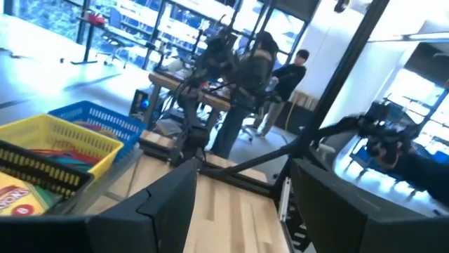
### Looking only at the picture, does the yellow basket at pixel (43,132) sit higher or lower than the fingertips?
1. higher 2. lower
1.

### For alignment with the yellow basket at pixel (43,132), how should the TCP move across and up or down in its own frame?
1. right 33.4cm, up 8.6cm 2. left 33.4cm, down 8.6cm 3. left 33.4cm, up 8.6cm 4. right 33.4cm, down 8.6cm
2.

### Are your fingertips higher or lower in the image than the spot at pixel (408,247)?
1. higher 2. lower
1.

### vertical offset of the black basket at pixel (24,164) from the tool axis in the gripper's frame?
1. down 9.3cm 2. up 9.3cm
1.

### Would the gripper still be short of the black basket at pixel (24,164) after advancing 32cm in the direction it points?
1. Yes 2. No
2.

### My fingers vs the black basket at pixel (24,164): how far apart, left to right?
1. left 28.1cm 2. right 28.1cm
1.

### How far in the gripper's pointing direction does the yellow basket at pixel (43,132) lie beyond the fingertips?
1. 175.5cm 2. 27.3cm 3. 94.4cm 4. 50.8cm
2.

